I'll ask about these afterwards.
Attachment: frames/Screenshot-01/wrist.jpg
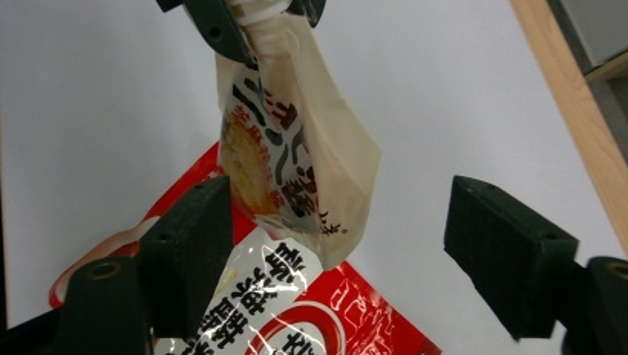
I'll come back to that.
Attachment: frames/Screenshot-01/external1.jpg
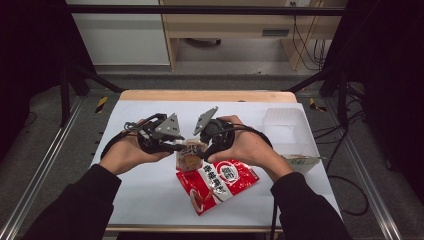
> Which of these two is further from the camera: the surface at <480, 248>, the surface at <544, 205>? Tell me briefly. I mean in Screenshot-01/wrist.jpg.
It's the surface at <544, 205>.
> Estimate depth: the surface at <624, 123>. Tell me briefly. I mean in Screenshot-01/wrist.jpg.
Somewhere near 1249 mm.
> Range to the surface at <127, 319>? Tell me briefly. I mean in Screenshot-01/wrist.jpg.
That's 52 mm.
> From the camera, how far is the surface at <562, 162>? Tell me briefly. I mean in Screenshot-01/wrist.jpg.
Depth: 333 mm.
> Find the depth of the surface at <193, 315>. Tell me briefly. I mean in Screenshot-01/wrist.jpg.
Maybe 71 mm.
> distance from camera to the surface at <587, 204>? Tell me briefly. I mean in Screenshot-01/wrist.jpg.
Roughly 326 mm.
